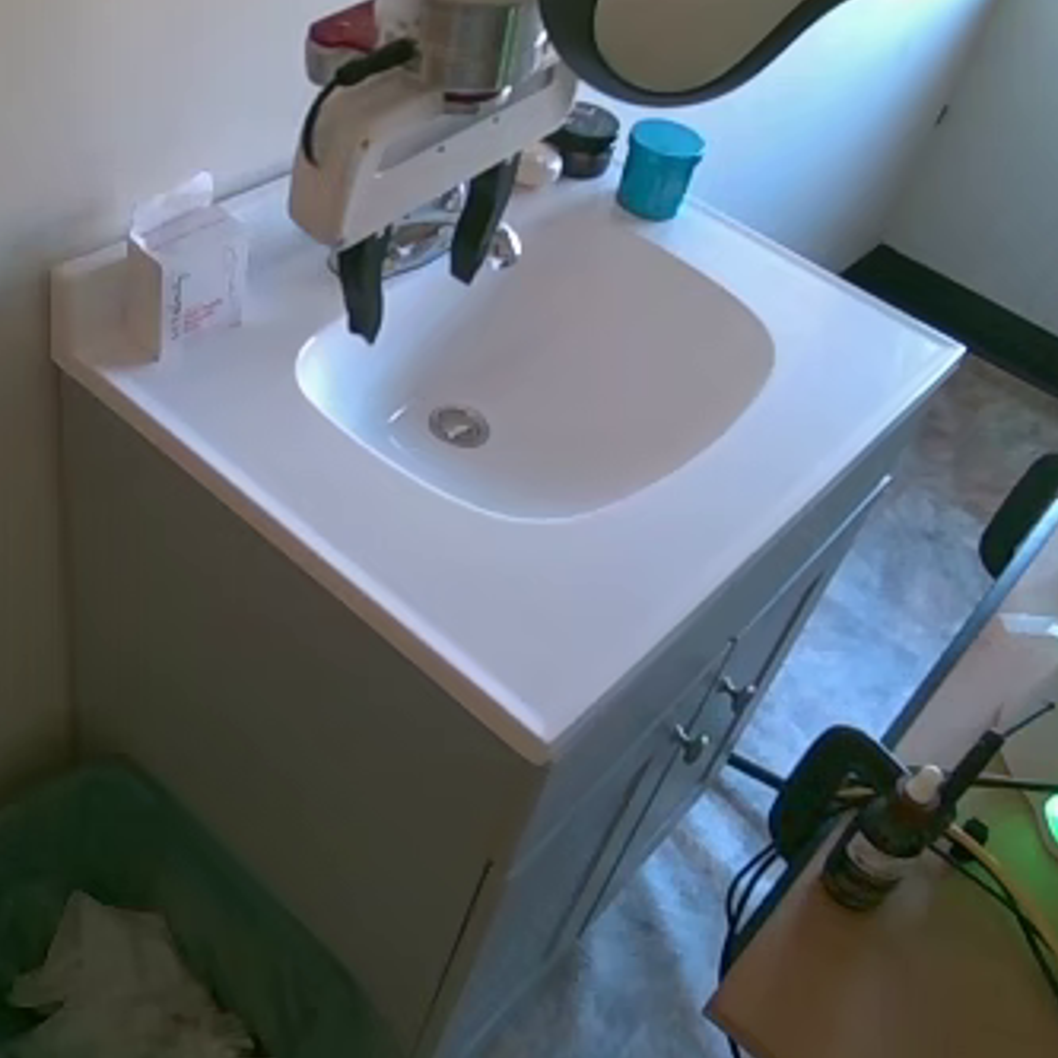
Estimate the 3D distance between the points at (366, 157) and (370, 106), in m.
0.02
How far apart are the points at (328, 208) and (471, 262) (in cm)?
17.5
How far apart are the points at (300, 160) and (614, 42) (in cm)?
18.4
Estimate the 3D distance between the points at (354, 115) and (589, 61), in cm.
13.5
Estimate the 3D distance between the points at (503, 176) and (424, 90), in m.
0.13
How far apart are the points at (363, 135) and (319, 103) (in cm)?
2.7
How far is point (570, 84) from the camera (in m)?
0.71
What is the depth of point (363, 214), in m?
0.64
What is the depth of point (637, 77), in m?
0.51
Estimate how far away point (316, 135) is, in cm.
60.0
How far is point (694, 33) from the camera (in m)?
0.48
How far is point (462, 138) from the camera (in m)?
0.67
